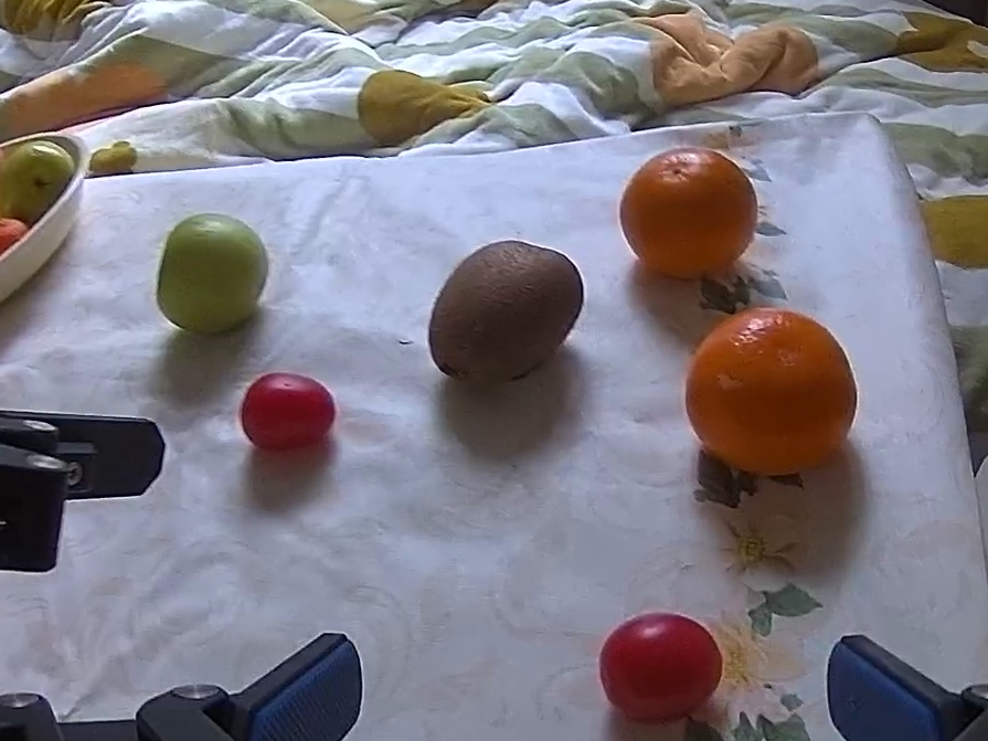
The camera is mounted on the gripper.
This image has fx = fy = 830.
> Starting your eye at the red tomato @ (289,410) in the image and moving it to the brown kiwi @ (505,310), does your gaze move left or right?
right
> A person facing the same way as the camera: which side of the brown kiwi @ (505,310) is the red tomato @ (289,410) on for them, right or left?
left
> Would the oval cream dish @ (18,268) be cut away before the middle if you cropped the photo bit by bit from its left side?
yes
> With a gradient filter shading the upper part of the frame, which of the green apple @ (212,272) or the red tomato @ (289,410) receives heavier shading?
the green apple
